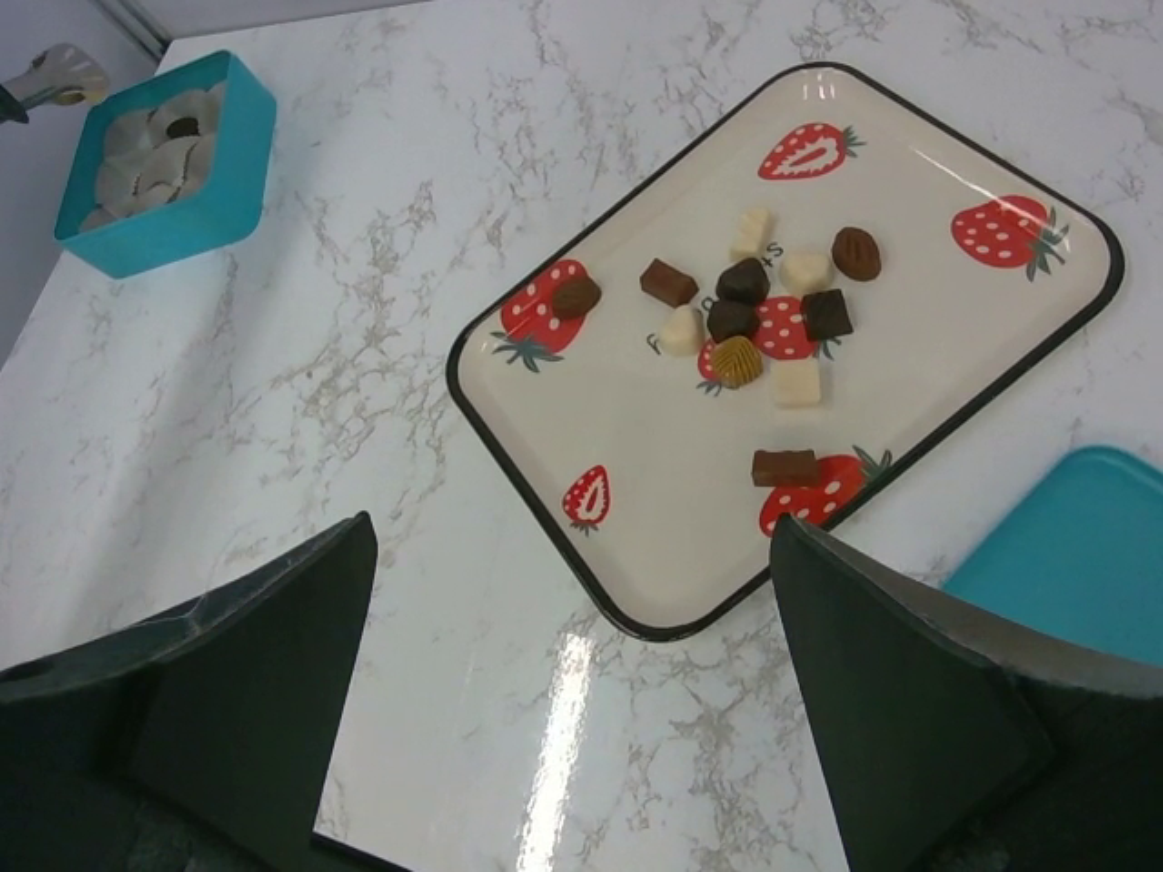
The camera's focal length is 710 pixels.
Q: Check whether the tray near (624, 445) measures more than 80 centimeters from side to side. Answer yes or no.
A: No
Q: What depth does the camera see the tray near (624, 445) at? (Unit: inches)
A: About 17.6 inches from the camera.
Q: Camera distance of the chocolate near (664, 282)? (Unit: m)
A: It's about 0.466 meters away.
